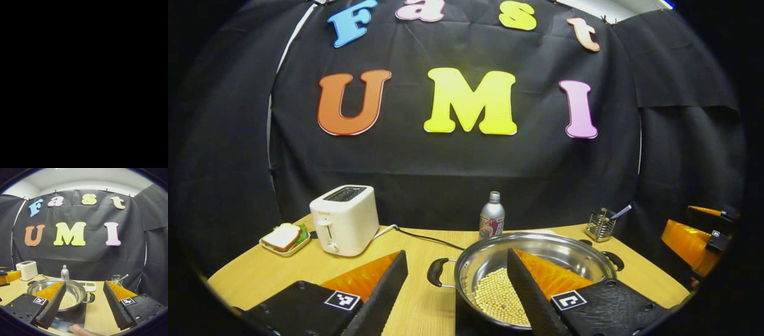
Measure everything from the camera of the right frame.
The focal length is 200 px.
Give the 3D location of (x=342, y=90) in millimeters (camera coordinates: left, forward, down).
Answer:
(476, 604, -346)

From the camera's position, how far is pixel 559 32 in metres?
0.68

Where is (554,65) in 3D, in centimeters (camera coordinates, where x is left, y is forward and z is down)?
(-39.5, 70.4, -51.8)

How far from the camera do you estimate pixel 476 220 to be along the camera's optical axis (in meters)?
0.73

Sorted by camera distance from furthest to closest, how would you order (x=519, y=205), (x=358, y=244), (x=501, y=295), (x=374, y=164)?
(x=519, y=205) > (x=374, y=164) > (x=358, y=244) > (x=501, y=295)

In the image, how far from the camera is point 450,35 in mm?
643

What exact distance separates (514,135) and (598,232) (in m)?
0.49

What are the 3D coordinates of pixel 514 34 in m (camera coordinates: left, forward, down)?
(-0.220, 0.675, -0.679)

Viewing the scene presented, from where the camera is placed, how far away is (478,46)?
0.67m

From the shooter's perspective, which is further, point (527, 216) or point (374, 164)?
point (527, 216)

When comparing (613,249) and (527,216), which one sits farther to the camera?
(527,216)

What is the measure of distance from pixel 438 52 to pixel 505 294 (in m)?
0.86

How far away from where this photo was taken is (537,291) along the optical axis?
7.8 centimetres

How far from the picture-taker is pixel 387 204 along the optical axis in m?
0.68

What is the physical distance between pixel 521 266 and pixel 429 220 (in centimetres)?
63.9

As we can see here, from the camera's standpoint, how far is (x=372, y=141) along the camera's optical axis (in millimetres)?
651

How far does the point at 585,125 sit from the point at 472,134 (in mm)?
474

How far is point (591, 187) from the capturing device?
69.8cm

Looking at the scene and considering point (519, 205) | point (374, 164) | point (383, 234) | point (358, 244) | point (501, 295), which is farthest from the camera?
point (519, 205)

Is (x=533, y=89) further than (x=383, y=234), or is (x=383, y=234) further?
(x=533, y=89)

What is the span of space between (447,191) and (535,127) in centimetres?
43.4

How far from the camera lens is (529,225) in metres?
0.75

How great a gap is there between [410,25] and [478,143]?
2.170 ft
